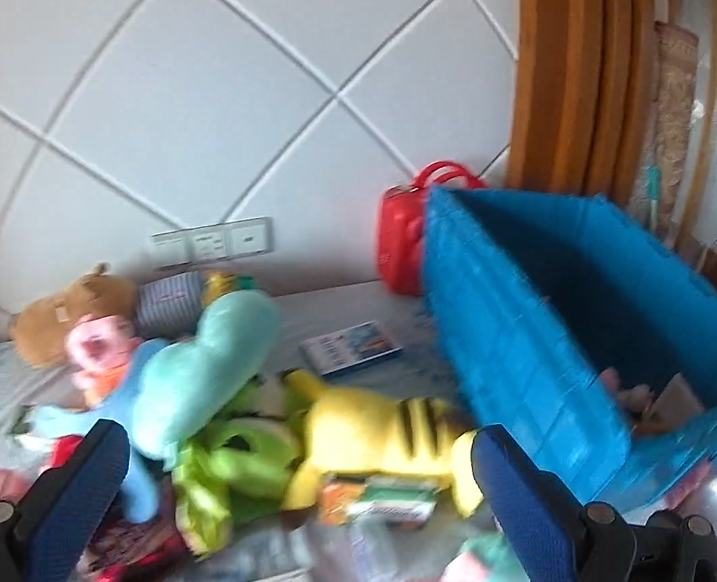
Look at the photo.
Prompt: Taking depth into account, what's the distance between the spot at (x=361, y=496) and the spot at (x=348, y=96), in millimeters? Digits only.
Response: 742

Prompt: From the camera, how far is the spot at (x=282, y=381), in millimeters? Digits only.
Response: 644

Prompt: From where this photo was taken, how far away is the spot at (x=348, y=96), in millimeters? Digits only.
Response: 802

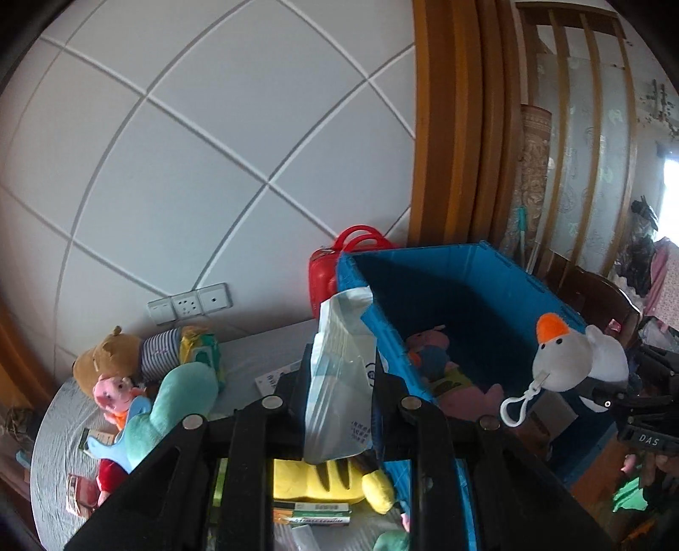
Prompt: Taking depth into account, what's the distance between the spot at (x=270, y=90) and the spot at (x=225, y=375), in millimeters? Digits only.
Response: 760

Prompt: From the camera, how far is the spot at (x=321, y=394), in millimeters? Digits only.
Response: 83

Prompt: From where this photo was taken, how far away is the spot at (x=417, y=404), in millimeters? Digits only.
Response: 74

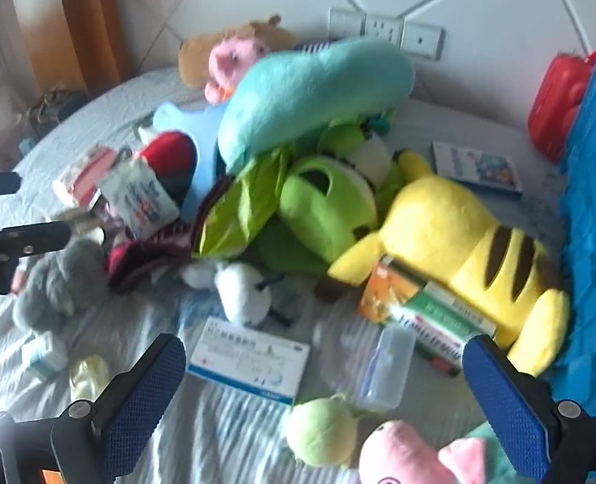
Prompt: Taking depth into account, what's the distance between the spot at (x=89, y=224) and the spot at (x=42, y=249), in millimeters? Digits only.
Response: 295

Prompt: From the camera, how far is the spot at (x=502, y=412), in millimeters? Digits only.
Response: 76

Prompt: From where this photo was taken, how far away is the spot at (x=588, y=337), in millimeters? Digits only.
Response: 211

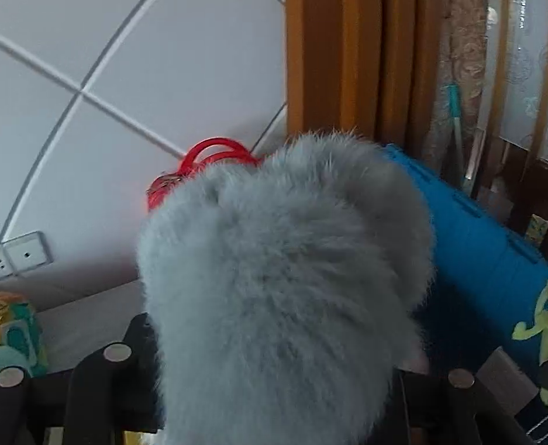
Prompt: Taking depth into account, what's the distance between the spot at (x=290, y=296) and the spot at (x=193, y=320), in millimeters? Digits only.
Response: 22

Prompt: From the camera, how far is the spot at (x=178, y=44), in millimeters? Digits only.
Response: 633

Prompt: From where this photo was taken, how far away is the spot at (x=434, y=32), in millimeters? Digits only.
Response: 836

